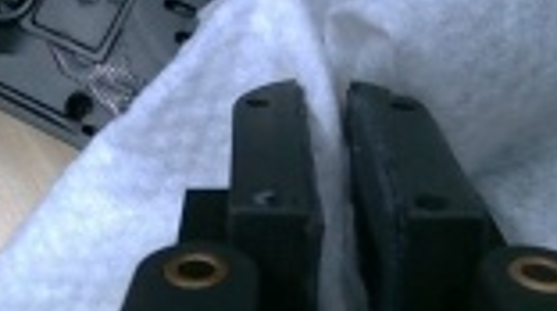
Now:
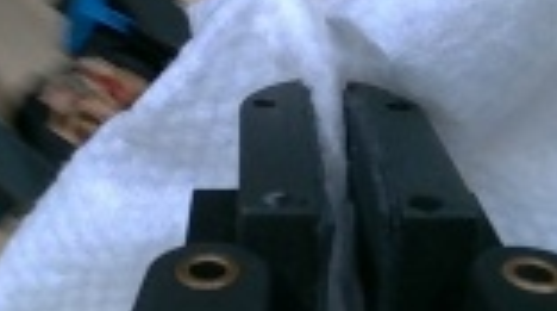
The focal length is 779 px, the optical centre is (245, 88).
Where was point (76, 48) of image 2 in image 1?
moved
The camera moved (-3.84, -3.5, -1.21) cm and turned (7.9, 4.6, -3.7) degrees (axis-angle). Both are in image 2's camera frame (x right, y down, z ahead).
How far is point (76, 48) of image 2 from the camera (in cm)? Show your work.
In image 1: it moved, so can't triangulate
Depth by eye ≈ 14.3 cm
